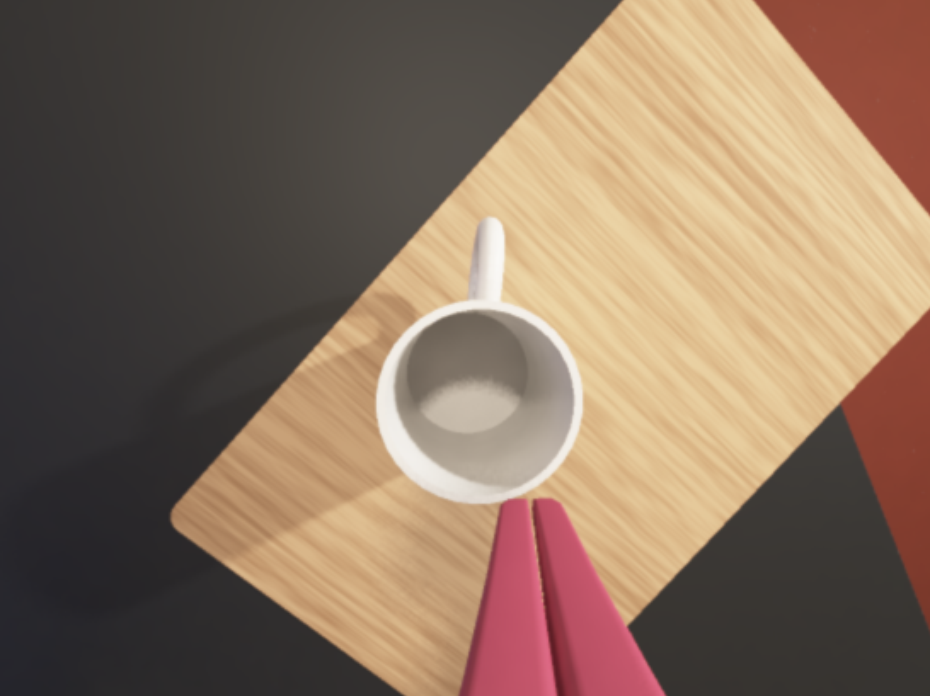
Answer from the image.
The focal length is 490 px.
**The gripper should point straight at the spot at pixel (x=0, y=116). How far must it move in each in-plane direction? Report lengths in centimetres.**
left 24.3 cm, up 6.6 cm

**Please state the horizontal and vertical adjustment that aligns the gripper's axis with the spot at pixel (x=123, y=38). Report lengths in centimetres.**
left 18.2 cm, up 9.9 cm

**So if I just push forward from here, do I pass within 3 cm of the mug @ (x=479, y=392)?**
no

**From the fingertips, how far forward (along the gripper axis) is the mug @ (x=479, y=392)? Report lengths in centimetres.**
roughly 16.4 cm

